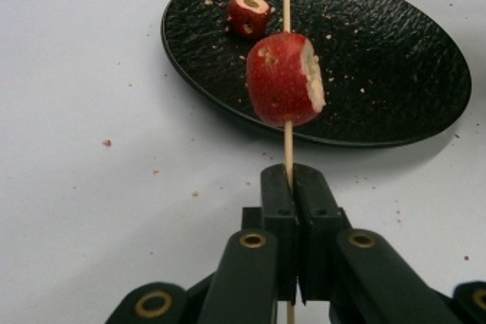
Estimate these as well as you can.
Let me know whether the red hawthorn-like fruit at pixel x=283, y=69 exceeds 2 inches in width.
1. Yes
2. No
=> 2
